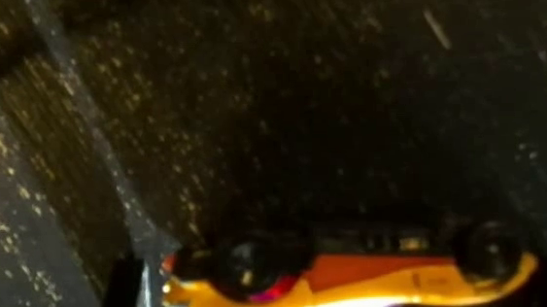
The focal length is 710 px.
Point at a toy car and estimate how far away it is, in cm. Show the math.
Location: (325, 274)
Opposite edges: (164, 290), (537, 265)
Size in pixels = sqrt((537 - 164)**2 + (290 - 265)**2) = 374 px
Real size ~ 7.6 cm
Depth = focal length * real size / size in pixels = 710 * 7.6 / 374 = 14.4 cm
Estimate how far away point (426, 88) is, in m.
0.154
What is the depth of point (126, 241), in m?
0.157
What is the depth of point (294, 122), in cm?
15.4
